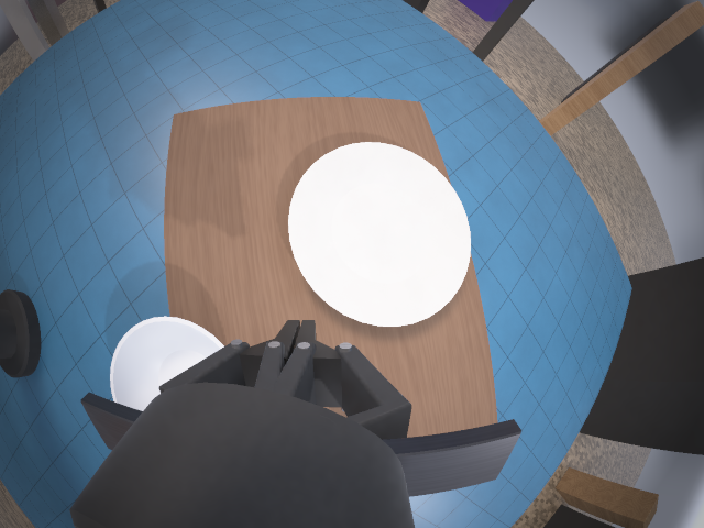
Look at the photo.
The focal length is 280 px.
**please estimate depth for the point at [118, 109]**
Relative to the camera, the point at [118, 109] sits at a depth of 19.8 cm.

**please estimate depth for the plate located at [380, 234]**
Relative to the camera, the plate located at [380, 234] sits at a depth of 23.3 cm.

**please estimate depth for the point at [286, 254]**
Relative to the camera, the point at [286, 254] sits at a depth of 21.5 cm.

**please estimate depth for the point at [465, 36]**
Relative to the camera, the point at [465, 36] sits at a depth of 155.3 cm.

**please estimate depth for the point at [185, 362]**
Relative to the camera, the point at [185, 362] sits at a depth of 17.6 cm.

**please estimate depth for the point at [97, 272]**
Relative to the camera, the point at [97, 272] sits at a depth of 17.1 cm.

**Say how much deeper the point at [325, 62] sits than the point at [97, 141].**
The camera's distance to the point at [325, 62] is greater than its distance to the point at [97, 141] by 8.1 cm.

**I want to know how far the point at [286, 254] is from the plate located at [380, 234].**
From the point at [286, 254] to the plate located at [380, 234] it is 8.0 cm.

